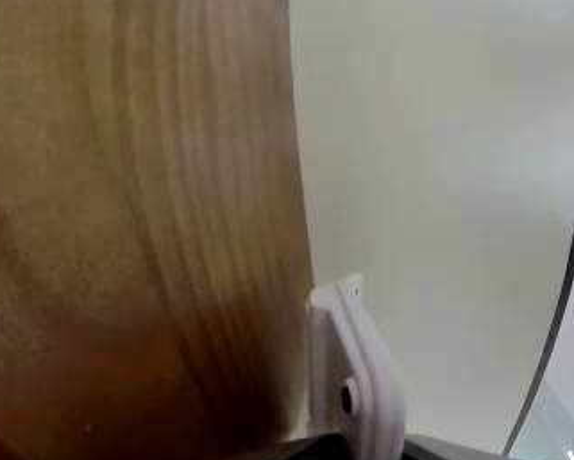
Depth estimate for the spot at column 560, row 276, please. The depth is 16.7 cm.
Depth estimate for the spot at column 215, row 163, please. The depth is 12.1 cm.
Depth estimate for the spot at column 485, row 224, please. The depth is 18.8 cm.
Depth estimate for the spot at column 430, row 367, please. The depth is 22.7 cm.
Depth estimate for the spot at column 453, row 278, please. The depth is 20.5 cm.
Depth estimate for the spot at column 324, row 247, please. The depth is 23.9 cm.
